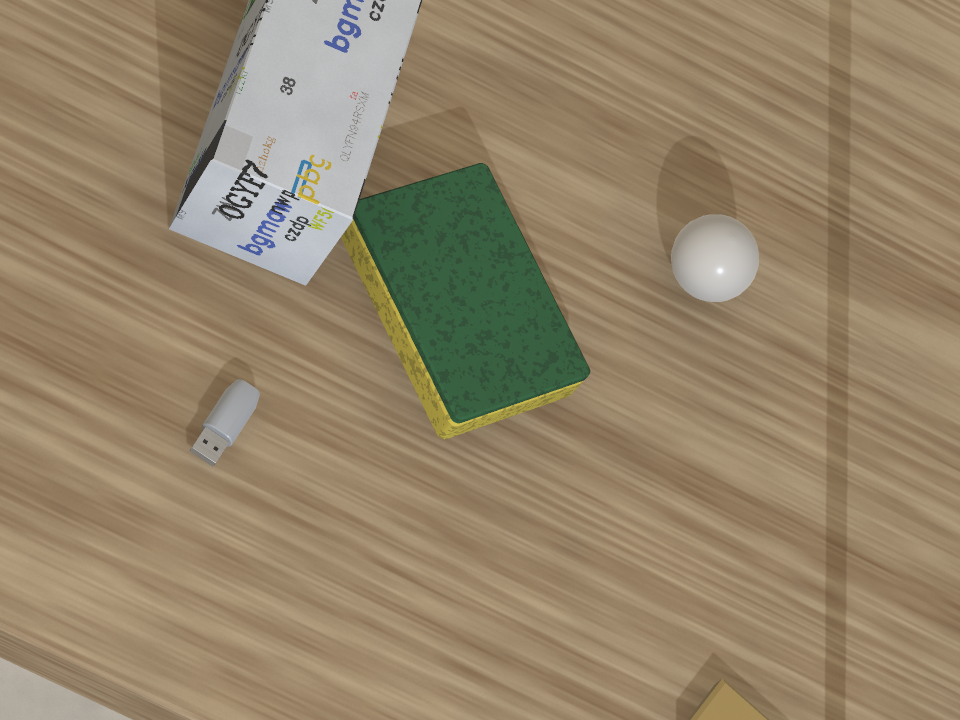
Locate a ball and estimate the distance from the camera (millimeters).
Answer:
(715, 258), 1451 millimeters

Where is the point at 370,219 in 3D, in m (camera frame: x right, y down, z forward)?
(-0.047, -0.061, 1.409)

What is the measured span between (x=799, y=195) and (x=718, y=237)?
0.089m

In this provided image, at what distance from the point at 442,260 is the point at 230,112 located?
0.396 ft

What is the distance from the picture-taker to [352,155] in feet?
4.493

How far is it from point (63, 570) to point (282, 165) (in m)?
0.191

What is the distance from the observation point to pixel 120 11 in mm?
1437

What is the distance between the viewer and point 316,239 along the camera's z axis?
4.518ft

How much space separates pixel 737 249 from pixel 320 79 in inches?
8.24

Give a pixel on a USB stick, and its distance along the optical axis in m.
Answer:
(226,421), 1.360 m

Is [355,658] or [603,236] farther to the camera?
[603,236]

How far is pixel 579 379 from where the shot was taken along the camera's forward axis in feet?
4.641

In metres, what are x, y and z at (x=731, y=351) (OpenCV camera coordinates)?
(0.114, -0.004, 1.478)

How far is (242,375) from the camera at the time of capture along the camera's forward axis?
1.384m

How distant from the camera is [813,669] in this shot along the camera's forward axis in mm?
1424

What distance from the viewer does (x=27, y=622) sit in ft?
4.275

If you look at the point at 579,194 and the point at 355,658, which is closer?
the point at 355,658

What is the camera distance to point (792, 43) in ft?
5.131
